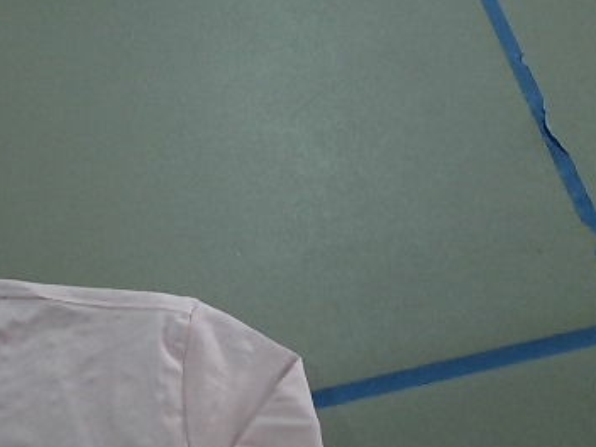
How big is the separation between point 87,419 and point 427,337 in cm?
18.2

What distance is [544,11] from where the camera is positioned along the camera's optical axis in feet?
1.725

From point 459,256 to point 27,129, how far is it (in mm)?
265

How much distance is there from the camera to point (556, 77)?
0.502 m

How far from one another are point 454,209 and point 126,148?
0.194m

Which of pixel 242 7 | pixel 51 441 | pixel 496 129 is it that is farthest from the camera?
pixel 242 7

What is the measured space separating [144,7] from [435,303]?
269 millimetres

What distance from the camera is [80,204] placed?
448mm

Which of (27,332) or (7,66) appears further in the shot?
(7,66)

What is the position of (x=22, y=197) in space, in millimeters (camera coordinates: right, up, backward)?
(-161, 16, -448)

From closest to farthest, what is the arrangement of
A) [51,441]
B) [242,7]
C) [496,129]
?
[51,441] → [496,129] → [242,7]

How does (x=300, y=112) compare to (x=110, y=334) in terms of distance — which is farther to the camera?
(x=300, y=112)

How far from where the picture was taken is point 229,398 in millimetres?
396

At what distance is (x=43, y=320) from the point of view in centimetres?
41.1

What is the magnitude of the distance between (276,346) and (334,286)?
4.7 cm

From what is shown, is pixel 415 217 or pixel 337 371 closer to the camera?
pixel 337 371

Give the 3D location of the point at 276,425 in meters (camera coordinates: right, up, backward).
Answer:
(-0.010, -0.101, -0.388)

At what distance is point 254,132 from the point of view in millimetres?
475

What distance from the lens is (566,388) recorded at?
1.339 ft

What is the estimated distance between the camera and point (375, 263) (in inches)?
17.22

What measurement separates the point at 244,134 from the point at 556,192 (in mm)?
180

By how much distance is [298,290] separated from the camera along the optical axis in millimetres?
428

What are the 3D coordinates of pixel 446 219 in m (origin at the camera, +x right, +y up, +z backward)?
(0.082, 0.002, -0.452)
